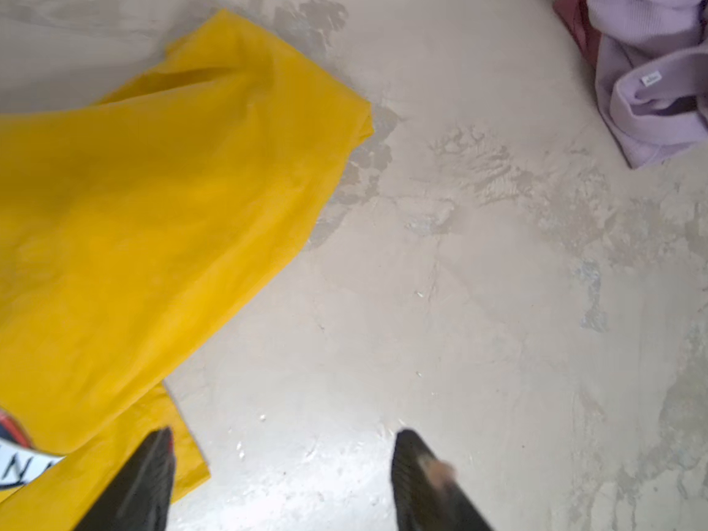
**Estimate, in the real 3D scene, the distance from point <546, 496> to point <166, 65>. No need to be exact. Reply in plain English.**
Point <166, 65> lies at a distance from point <546, 496> of about 16 inches.

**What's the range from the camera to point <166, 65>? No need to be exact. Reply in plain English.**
Point <166, 65> sits 9 inches from the camera.

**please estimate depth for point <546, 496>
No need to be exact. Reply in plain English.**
From where the picture was taken, point <546, 496> is about 14 inches away.

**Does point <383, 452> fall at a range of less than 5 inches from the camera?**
no

